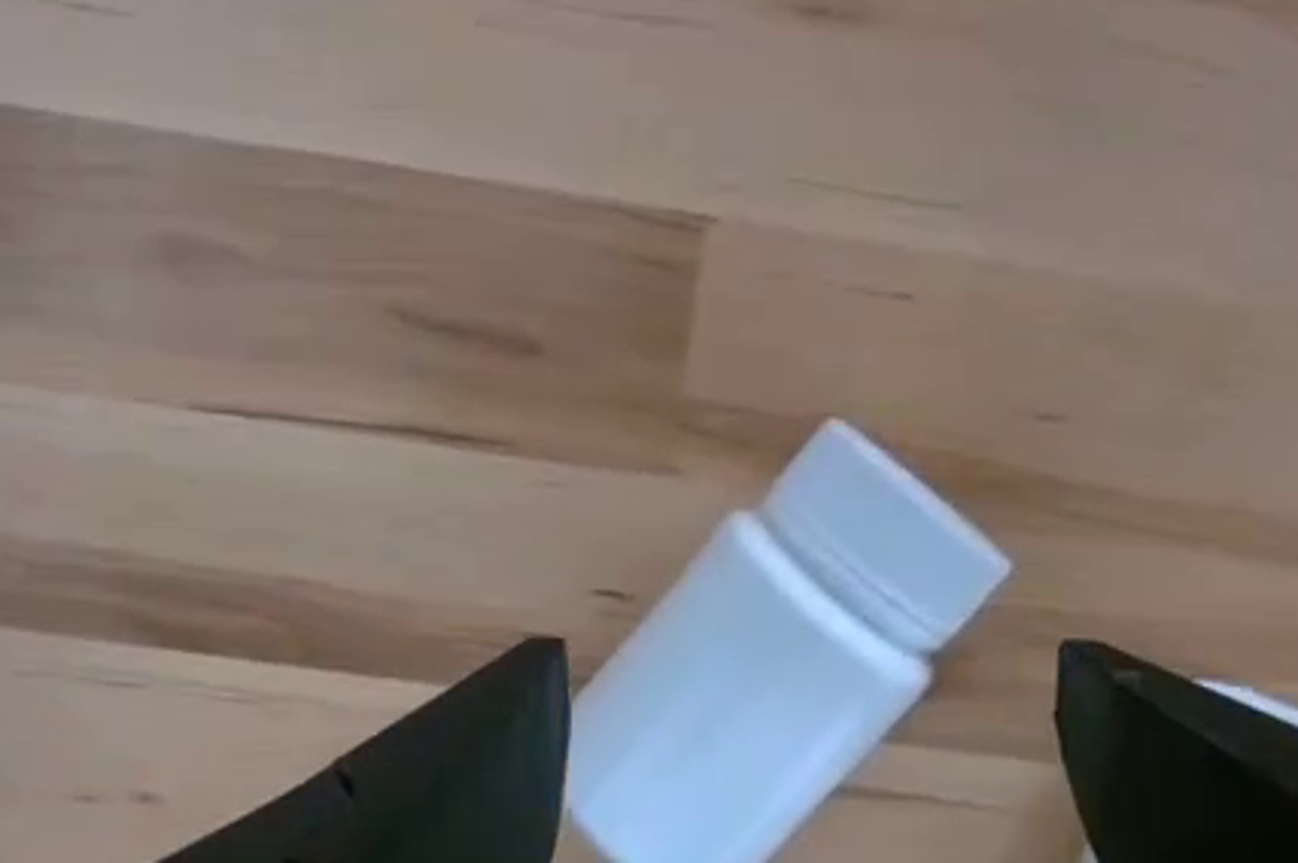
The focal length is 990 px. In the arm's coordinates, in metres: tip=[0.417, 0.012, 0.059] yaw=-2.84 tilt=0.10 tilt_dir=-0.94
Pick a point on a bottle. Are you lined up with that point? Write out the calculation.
Bottle: at (767, 673)
Where the gripper would land: (817, 573)
Error right in the image: about -0.007 m
Error up in the image: about -0.015 m
Image right, in the arm's axes = (cos(yaw), sin(yaw)) = (cos(-2.84), sin(-2.84)) = (-0.955, -0.297)
Image up, in the arm's axes = (-sin(yaw), cos(yaw)) = (0.297, -0.955)
Move = error right * image right + error up * image up = -0.007 * (-0.955, -0.297) + (-0.015) * (0.297, -0.955) = (0.002, 0.016) m
Goal = tip + move = (0.417, 0.012) + (0.002, 0.016) = (0.419, 0.028) m
Length of the move = sqrt(0.002^2 + 0.016^2) = 0.016 m
Lined up (within 0.02 m)? 0.016 < 0.02, so yes
